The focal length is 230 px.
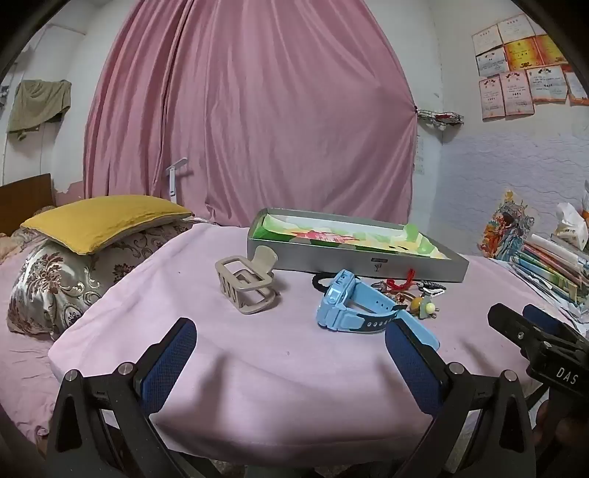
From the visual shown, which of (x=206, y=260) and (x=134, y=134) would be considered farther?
(x=134, y=134)

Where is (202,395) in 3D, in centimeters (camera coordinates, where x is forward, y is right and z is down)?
(10.8, -5.2, 8.1)

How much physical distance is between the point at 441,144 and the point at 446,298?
148.6 cm

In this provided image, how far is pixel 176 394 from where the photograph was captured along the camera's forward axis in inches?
4.09

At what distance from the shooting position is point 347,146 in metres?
1.20

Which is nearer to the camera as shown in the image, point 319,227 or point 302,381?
point 302,381

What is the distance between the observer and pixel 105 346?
12.1 cm

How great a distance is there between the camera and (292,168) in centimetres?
128.1

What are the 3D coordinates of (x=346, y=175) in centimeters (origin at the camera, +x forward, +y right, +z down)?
(127.4, 33.0, -48.5)

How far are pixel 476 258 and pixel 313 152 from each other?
106.7cm

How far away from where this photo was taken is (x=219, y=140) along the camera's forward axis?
119.8cm

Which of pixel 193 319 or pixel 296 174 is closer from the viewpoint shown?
pixel 193 319

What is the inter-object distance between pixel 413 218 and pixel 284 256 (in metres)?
1.40

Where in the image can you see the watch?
[350, 305]

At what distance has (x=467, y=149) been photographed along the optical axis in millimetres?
922

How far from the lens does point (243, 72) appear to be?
1032 millimetres

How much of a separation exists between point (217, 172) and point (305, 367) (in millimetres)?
1357

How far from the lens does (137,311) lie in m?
0.17
